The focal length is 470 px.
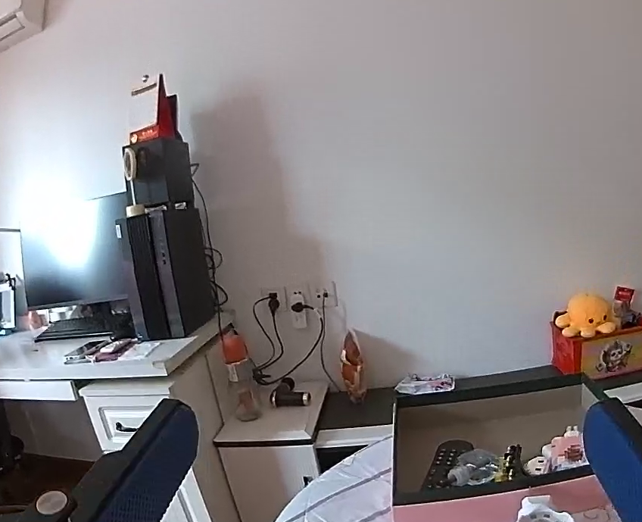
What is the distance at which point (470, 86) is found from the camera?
141.9 cm

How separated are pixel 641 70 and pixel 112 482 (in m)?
1.871

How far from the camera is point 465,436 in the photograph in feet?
1.877

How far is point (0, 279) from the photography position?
175.2cm

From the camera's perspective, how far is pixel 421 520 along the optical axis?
1.297 feet

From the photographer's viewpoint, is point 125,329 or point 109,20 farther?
point 109,20

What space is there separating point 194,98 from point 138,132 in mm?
312

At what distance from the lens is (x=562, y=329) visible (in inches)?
52.45

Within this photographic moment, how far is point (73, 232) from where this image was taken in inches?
59.51

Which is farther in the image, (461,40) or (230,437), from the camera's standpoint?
(461,40)

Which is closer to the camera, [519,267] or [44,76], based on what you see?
[519,267]

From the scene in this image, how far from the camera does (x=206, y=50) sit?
153.5 centimetres

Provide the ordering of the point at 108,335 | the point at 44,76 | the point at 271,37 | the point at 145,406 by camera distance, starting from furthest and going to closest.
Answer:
the point at 44,76
the point at 271,37
the point at 108,335
the point at 145,406

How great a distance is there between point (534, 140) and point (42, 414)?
7.765 ft

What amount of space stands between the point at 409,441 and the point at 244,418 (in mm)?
883

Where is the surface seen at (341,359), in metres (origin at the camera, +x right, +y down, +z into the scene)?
(0.064, 0.333, 1.559)

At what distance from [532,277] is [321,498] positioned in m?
1.214

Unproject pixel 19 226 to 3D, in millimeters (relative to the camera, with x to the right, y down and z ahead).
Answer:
(-1329, -153, 1729)

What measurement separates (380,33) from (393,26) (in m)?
0.053

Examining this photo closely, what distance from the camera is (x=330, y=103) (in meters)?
1.490

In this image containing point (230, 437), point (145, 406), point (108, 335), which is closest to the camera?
point (145, 406)

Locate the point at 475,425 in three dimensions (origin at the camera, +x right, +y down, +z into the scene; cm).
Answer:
(21.0, 23.0, 59.5)

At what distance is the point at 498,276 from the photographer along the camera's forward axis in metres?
1.468
